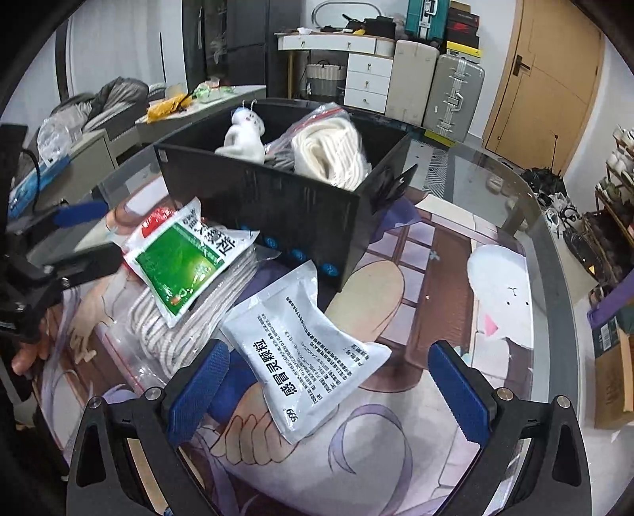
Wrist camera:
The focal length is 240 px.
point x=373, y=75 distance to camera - 134.3 centimetres
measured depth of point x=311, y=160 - 15.1 centimetres
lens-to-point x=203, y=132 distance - 17.7 centimetres
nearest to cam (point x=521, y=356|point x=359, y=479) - point x=359, y=479
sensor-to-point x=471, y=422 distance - 6.1 centimetres
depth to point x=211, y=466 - 8.6 centimetres
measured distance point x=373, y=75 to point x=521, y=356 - 198.0 centimetres
